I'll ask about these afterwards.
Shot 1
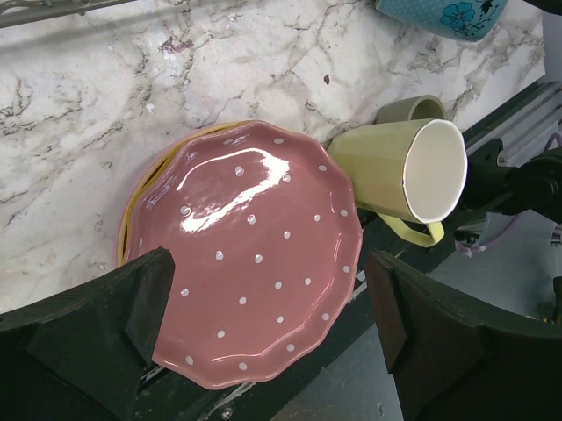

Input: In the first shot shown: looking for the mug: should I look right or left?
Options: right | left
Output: right
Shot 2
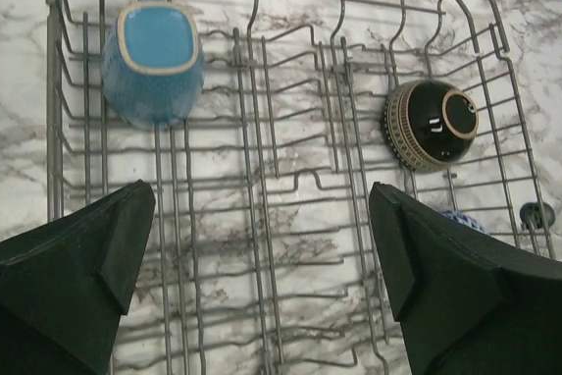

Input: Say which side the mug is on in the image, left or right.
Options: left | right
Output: left
